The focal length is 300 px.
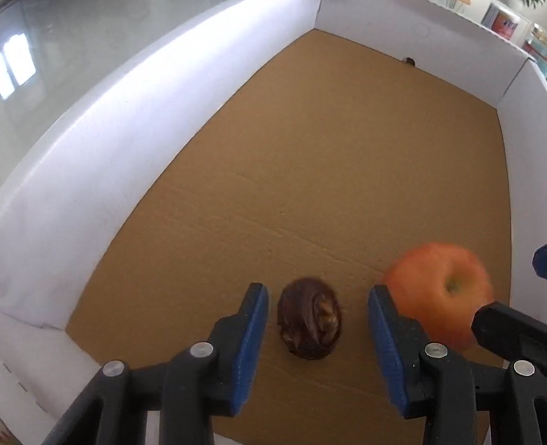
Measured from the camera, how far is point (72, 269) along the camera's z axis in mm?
161

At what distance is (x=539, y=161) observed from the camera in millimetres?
189

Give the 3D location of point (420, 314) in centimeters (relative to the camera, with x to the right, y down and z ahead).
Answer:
(6.9, 4.5, 12.9)

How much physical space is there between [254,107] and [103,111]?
147 millimetres

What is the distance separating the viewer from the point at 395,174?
23.1 centimetres

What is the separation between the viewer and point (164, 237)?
19.1 cm

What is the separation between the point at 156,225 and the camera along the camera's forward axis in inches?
7.68

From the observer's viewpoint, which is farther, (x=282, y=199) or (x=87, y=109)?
(x=282, y=199)

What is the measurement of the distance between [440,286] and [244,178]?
149 millimetres

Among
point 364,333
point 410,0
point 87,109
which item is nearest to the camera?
point 87,109

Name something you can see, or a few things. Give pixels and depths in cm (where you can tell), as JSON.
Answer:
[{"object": "white-walled box", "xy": [221, 95], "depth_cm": 24.6}, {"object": "dark wrinkled fruit", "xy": [310, 318]}]

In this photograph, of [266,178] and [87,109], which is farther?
[266,178]

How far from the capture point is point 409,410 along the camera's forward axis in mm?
61

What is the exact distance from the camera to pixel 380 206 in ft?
0.704

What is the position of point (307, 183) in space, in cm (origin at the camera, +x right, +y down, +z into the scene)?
(2.4, -2.8, 21.9)

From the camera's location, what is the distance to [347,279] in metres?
0.186

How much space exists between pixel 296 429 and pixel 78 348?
13.8 cm

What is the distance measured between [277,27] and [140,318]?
0.955 ft
